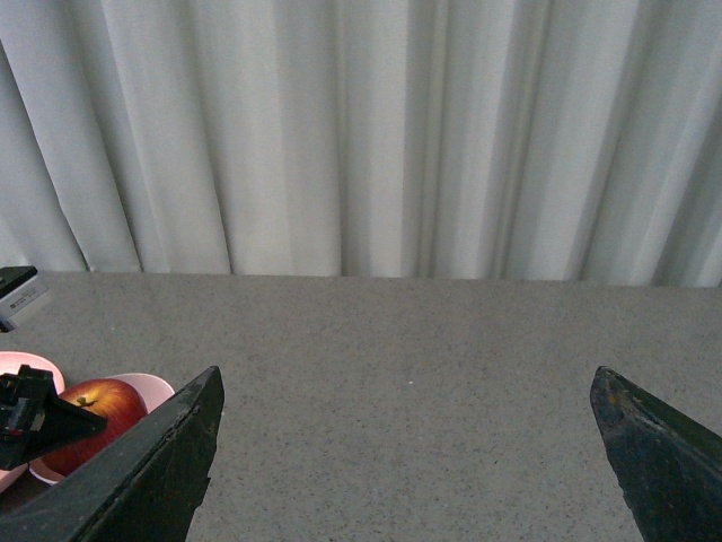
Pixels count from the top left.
Q: Measured from the camera, is the point at (267, 243) farther than the point at (442, 509)? Reply YES or NO.
A: YES
Q: Camera distance of the point at (518, 110)? (Unit: mm) Roughly is fine.
A: ~600 mm
Q: I'm trying to figure out how much farther back the point at (569, 333) is than the point at (449, 418). Any idea? (Unit: mm) Roughly is fine.
A: ~122 mm
Q: Less than 410 mm between the lens and the point at (658, 28)? Reply YES or NO.
A: NO
Q: How far is it from the point at (658, 28) over to the point at (449, 418)? (Unit: mm) Roughly is fine.
A: ~535 mm
Q: Please compute the straight-line distance between the point at (569, 333) and the point at (267, 243). (Unit: mm) Roughly is fine.
A: ~445 mm
Q: Let me know the depth of the point at (358, 158). (Unit: mm) Roughly is fine.
A: ~635 mm
